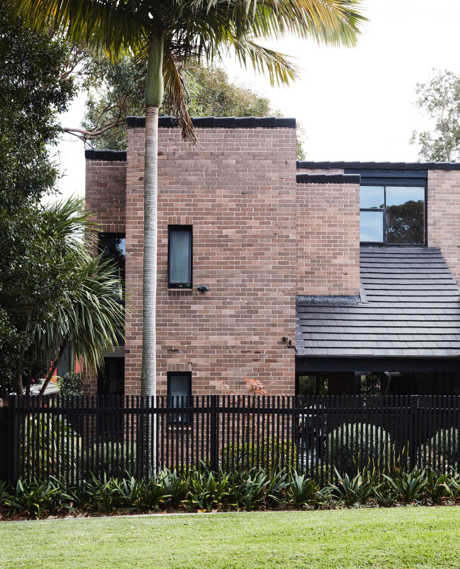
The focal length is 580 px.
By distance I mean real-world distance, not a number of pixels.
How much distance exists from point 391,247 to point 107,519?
1104cm

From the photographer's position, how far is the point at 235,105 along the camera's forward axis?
27.9 metres

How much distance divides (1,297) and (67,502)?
9.85ft

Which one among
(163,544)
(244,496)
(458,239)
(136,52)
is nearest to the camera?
(163,544)

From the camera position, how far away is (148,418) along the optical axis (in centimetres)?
874

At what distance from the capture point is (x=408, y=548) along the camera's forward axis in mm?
5996

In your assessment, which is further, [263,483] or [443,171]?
[443,171]

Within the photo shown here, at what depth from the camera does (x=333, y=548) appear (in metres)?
6.01

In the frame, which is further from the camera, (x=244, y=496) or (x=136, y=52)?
(x=136, y=52)

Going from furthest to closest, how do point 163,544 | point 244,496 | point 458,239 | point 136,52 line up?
point 458,239 → point 136,52 → point 244,496 → point 163,544

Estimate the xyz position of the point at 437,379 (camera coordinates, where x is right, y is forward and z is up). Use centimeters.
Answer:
(549, 1548, -251)

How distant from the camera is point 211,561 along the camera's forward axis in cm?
573

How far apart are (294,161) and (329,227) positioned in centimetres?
221

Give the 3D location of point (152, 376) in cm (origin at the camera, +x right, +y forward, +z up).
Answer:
(-123, 925, -146)

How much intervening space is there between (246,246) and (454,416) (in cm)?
540

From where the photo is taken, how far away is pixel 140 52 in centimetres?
1097

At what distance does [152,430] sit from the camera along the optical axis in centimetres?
871

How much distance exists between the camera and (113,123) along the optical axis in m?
24.4

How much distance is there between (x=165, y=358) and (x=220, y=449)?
2247 mm

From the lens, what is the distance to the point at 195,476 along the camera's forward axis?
8.59 metres

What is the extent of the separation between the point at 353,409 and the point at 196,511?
2821 millimetres

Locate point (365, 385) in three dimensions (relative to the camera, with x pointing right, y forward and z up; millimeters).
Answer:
(3904, 16781, -2888)

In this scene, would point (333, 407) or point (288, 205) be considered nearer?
point (333, 407)
